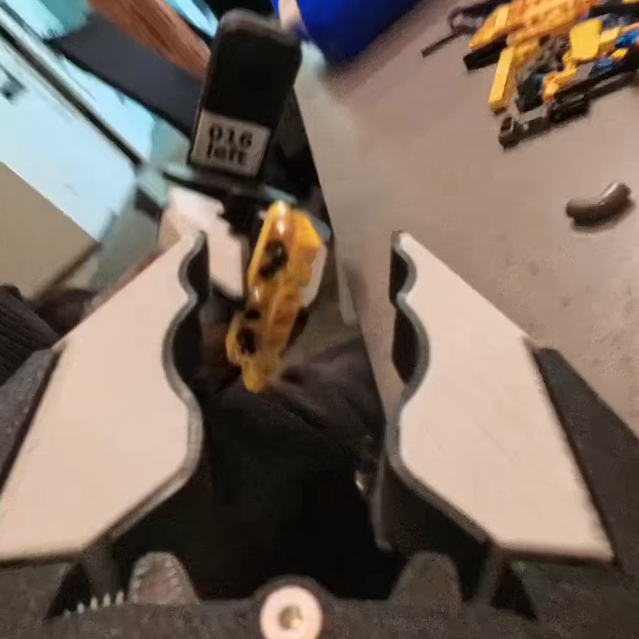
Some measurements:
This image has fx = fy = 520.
**Question:** Looking at this photo, is the spot at pixel (101, 466) or the spot at pixel (63, 637) farther from where the picture was taken?
**Answer:** The spot at pixel (101, 466)

**Question:** Along the viewing direction, how far away is the spot at pixel (542, 487)?
**Answer:** 7.2 centimetres

**Question:** Which of these two is further from the camera: the spot at pixel (154, 323), the spot at pixel (346, 214)?
**Answer:** The spot at pixel (346, 214)

**Question:** closer one? the spot at pixel (403, 97) / the spot at pixel (315, 79)
**Answer:** The spot at pixel (403, 97)

**Question:** Between the spot at pixel (315, 79) and the spot at pixel (403, 97), what's the distance?
**Answer:** 20.6 centimetres

